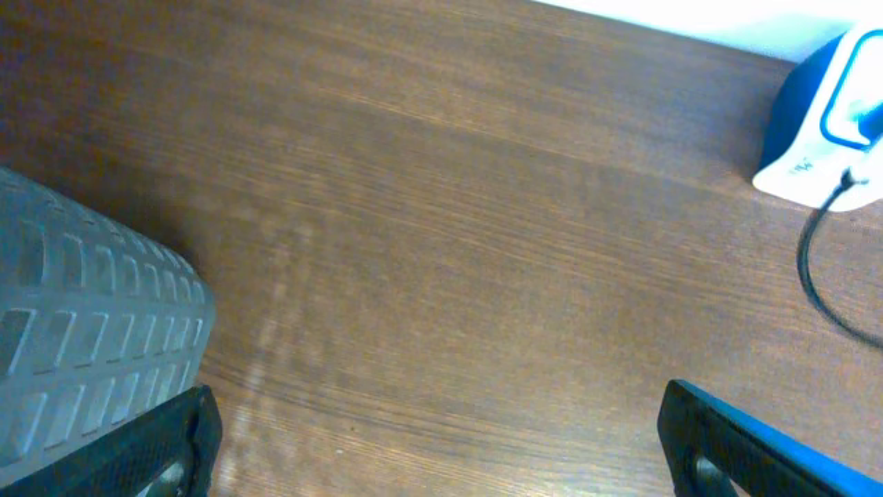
Q1. So is the grey ribbed basket at x=108, y=303 left of the fingers, or right of them?
A1. left

Q2. how far in front of the tool tip is the grey ribbed basket at x=108, y=303, along the approach
I need it in centimeters. Digits only.
A2. 12

